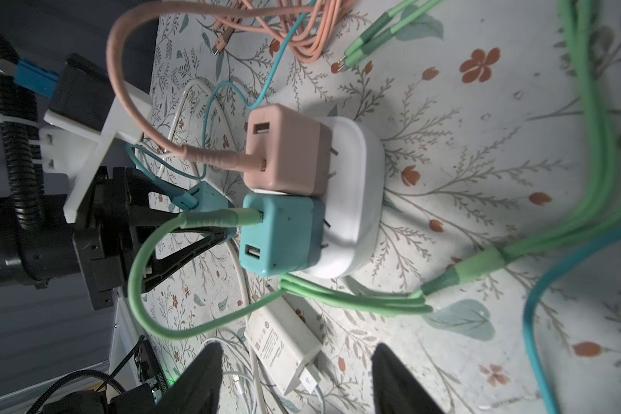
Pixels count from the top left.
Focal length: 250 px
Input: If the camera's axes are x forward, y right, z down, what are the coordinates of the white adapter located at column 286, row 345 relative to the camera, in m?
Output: 0.186, -0.009, 0.092
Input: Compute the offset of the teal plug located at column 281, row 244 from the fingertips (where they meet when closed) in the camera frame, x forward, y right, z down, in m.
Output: 0.036, -0.008, -0.036
